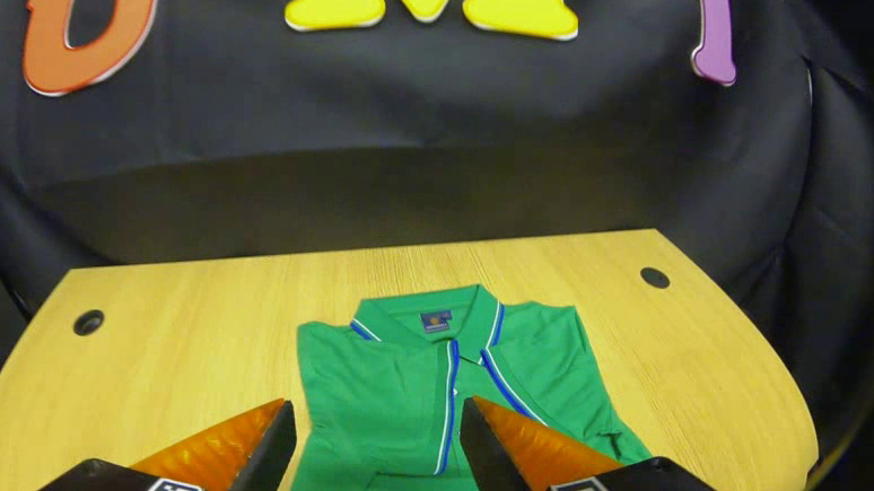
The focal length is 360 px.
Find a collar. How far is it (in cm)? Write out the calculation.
Location: (375, 325)
Edge pixels: (354, 319), (501, 319)
Apparent size = 501 - 354 = 147 px
Real size: about 15.7 cm
Distance from the camera = focal length * real size / apparent size = 360 * 15.7 / 147 = 38.4 cm
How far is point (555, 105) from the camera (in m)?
0.36
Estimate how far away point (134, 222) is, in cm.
42.2
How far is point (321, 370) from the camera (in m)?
0.32
